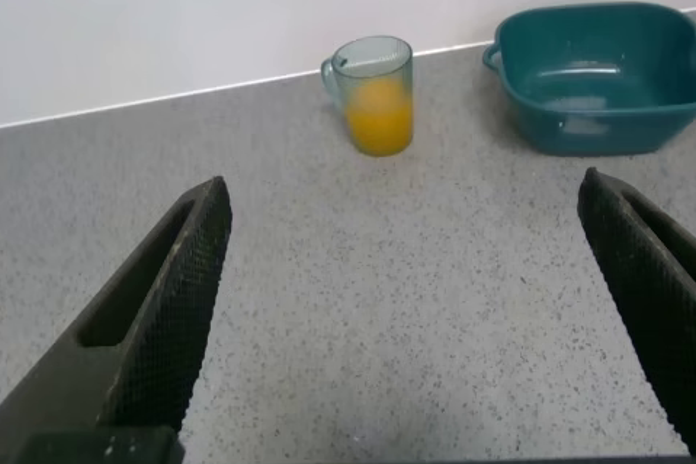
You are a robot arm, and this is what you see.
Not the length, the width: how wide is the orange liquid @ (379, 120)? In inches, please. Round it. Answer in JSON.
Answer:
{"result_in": 3}
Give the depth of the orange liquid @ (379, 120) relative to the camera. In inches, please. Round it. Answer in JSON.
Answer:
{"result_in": 20}
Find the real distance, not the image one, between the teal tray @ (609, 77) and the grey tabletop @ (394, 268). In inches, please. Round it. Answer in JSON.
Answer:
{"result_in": 15}
